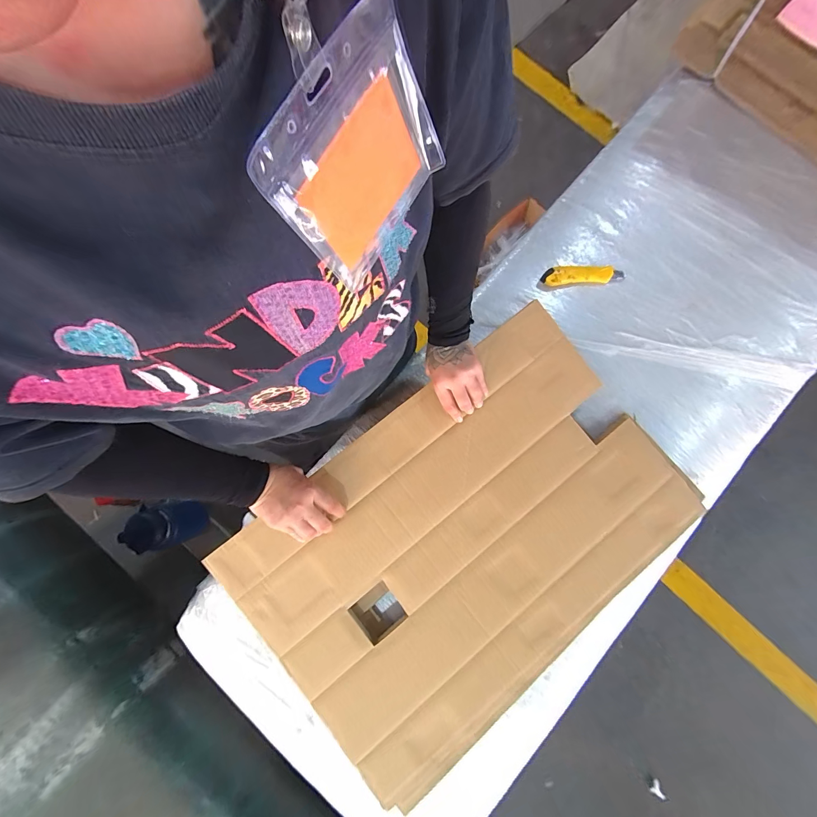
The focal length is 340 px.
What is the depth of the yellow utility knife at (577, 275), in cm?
67.5
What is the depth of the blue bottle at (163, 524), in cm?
108.7
